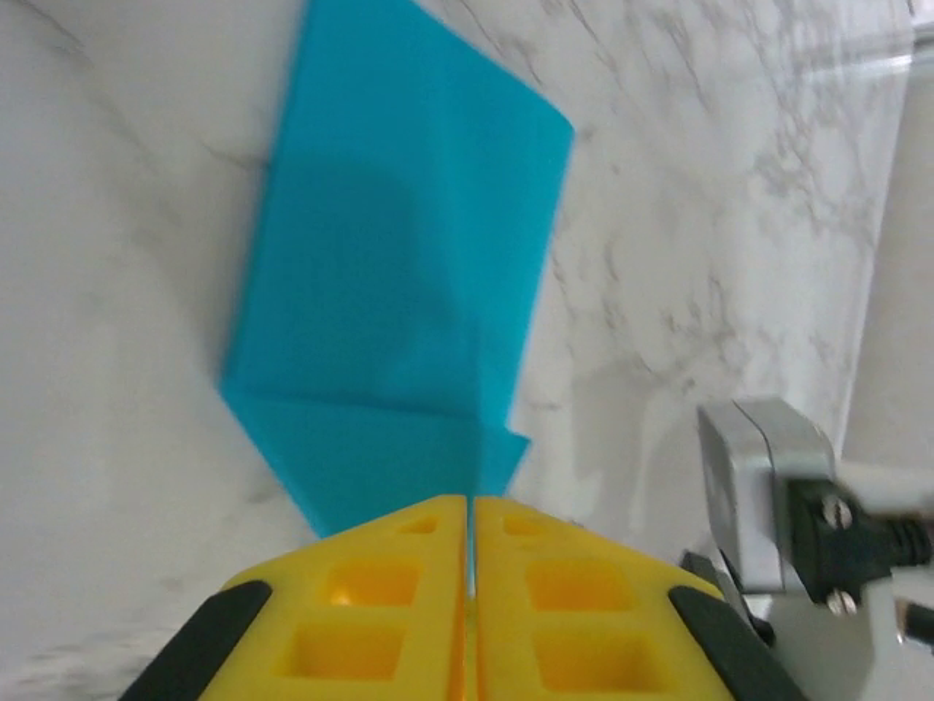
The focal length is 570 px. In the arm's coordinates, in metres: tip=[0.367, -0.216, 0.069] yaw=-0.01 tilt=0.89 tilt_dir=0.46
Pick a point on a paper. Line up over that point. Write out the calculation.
Paper: at (394, 263)
Where the gripper would land: (292, 447)
Offset right in the image ≈ 0.032 m
Offset up in the image ≈ 0.043 m
Image right, in the arm's axes = (cos(yaw), sin(yaw)) = (cos(-0.01), sin(-0.01)) = (1.000, -0.010)
Image up, in the arm's axes = (-sin(yaw), cos(yaw)) = (0.010, 1.000)
Move = offset right × image right + offset up × image up = 0.032 × (1.000, -0.010) + 0.043 × (0.010, 1.000) = (0.032, 0.043) m
Target = tip + move = (0.367, -0.216) + (0.032, 0.043) = (0.399, -0.173) m
Distance to move = √(0.032² + 0.043²) = 0.054 m
Lined up to begin with (within 0.02 m)? 0.054 ≥ 0.02, so no
